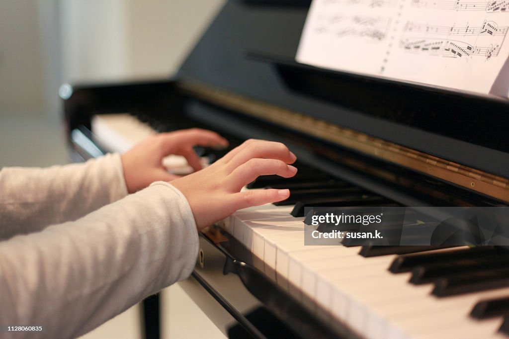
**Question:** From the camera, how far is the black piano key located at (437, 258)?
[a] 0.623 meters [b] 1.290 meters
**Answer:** a

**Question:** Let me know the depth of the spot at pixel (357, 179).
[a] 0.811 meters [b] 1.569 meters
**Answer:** a

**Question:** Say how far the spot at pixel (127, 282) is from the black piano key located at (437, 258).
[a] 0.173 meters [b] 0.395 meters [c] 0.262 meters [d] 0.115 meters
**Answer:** c

